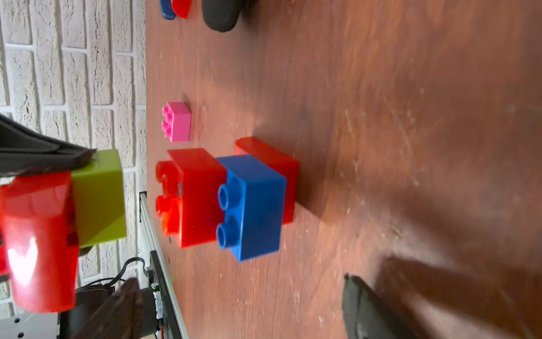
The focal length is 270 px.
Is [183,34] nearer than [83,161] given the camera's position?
No

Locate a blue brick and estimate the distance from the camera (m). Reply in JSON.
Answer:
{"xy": [251, 207], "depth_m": 0.106}

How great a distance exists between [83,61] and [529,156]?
26.56 inches

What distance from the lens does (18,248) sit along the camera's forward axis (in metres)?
0.082

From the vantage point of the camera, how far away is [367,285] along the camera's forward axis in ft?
0.315

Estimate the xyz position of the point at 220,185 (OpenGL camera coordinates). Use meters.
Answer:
(-0.022, -0.006, -0.113)

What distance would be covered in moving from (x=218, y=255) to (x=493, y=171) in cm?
19.5

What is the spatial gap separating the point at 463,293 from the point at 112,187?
0.127 m

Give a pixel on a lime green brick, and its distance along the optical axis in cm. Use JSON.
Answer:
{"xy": [100, 195], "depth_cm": 11.3}

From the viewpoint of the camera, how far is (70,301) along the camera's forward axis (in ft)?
0.308

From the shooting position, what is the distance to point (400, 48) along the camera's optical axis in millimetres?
83

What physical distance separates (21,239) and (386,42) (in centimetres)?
13.0

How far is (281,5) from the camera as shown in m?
0.126

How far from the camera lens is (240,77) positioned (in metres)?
0.166

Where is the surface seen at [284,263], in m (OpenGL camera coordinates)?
(0.006, -0.045, -0.147)

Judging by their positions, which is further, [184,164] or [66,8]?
[66,8]

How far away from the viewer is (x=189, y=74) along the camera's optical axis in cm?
26.0

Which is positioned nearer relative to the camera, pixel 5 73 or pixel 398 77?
pixel 398 77

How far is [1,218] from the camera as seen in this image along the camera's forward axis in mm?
81
